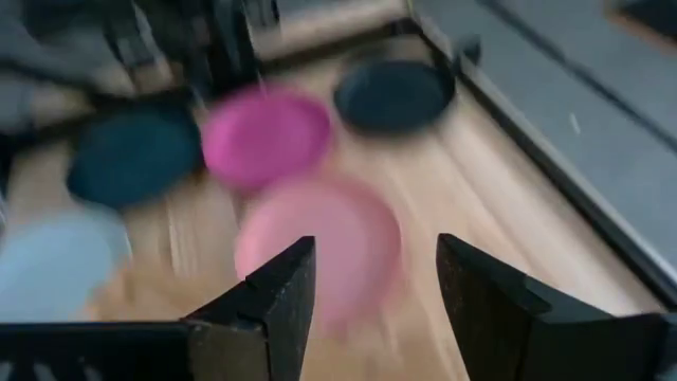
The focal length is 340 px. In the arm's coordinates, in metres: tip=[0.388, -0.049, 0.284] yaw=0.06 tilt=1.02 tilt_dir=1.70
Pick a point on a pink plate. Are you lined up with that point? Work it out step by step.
Pink plate: at (328, 207)
Where the gripper would land, going straight down: below the picture
Error right in the picture ≈ -0.063 m
Error up in the picture ≈ 0.213 m
Picture right, in the arm's axes = (cos(yaw), sin(yaw)) = (cos(0.06), sin(0.06)) = (0.998, 0.060)
Picture up, in the arm's axes = (-sin(yaw), cos(yaw)) = (-0.060, 0.998)
Move = error right · picture right + error up · picture up = -0.063 · (0.998, 0.060) + 0.213 · (-0.060, 0.998) = (-0.076, 0.209) m
Goal = tip + move = (0.388, -0.049) + (-0.076, 0.209) = (0.312, 0.160) m
Length of the move = √((-0.076)² + 0.209²) = 0.222 m
Lined up (within 0.02 m)? 0.222 ≥ 0.02, so no
